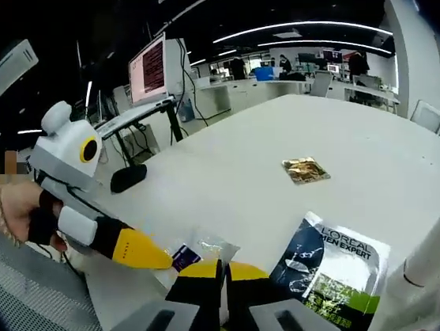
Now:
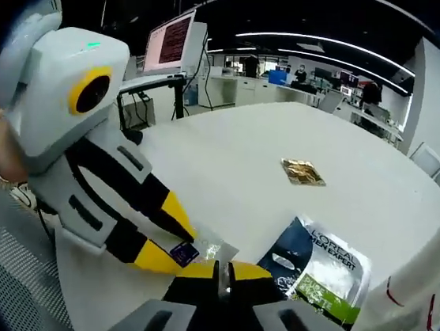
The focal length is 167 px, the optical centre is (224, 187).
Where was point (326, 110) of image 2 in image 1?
[319, 94]
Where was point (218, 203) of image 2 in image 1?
[228, 221]
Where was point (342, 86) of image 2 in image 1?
[328, 65]
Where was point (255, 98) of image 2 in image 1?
[248, 99]
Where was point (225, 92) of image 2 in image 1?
[218, 99]
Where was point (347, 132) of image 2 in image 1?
[343, 113]
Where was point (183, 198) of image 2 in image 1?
[195, 223]
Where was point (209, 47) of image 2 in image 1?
[191, 60]
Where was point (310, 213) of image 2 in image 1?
[318, 211]
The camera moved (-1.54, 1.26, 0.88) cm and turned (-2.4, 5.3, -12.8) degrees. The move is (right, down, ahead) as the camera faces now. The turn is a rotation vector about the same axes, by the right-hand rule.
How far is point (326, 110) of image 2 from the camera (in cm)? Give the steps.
Match in image 1: (319, 94)
Lens distortion: too large to triangulate
Estimated depth: about 151.9 cm
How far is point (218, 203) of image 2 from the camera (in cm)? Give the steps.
Match in image 1: (228, 221)
Lens distortion: small
Without the rotation = (228, 221) rotated by (2.4, -5.3, 12.8) degrees = (206, 212)
Shift in x = 206 - 218 = -12 px
Pixels from centre = 206 - 224 = -18 px
Depth = (focal length * move right - pixels from centre * move ahead) / shift = (167 * (-1.54) - (-18) * 0.88) / (-12) = (-257.18 - (-15.84)) / (-12) = -241.34 / (-12) = 20.1 cm
